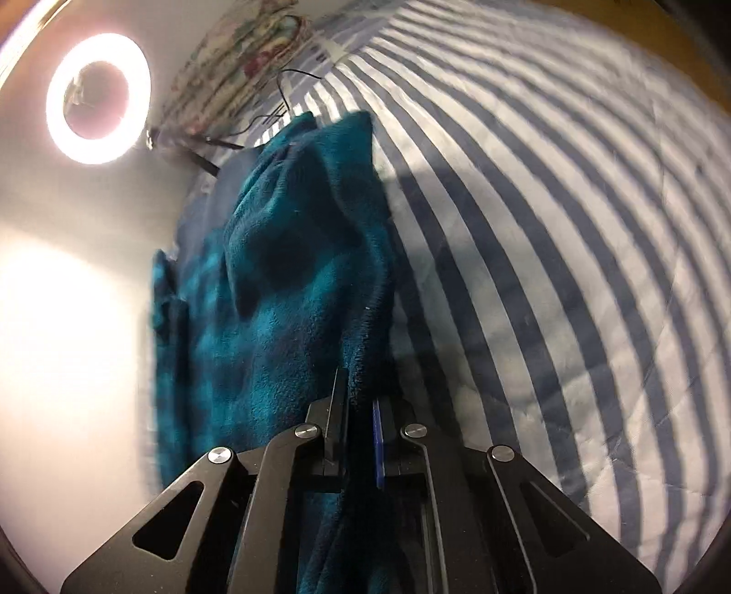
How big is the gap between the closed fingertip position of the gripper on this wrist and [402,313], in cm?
3.9

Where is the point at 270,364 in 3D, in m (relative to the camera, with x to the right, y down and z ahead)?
(-0.048, 0.032, 0.149)

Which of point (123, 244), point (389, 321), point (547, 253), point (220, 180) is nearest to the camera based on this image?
point (547, 253)

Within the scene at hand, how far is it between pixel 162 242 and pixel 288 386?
35.23 inches

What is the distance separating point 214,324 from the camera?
0.828ft

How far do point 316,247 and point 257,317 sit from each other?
6.5cm

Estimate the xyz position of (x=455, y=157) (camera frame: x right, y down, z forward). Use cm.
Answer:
(5.4, -8.3, 13.5)

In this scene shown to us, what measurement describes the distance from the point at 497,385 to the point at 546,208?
0.079 meters

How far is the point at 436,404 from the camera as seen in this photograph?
0.360ft

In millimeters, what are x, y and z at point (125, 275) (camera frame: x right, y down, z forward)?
(-668, -88, 608)

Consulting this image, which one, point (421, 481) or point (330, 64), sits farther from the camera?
point (330, 64)

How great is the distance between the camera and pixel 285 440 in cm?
7.3

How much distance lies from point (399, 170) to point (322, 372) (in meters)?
0.125

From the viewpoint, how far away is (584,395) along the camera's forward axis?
0.074 m

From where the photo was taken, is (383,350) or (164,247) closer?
(383,350)

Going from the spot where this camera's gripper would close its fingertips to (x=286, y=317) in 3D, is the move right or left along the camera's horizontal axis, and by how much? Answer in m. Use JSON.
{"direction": "left", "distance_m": 0.041}

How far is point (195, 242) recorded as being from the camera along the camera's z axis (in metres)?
0.367

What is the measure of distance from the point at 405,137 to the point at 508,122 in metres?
0.071

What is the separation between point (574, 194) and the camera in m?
0.089

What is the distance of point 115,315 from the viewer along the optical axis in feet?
1.811

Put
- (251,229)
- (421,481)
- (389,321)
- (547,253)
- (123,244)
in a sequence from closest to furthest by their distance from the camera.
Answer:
(421,481)
(547,253)
(389,321)
(251,229)
(123,244)

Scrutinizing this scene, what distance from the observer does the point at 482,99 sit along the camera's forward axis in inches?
5.16

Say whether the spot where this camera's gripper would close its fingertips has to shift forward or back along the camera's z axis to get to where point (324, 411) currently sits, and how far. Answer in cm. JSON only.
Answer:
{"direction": "back", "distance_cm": 3.6}

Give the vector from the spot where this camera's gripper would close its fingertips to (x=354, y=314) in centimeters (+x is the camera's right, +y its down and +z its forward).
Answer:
(-0.3, -3.3, 0.2)

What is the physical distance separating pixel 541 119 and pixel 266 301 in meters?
0.198

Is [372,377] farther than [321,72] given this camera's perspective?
No

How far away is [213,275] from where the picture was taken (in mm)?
290
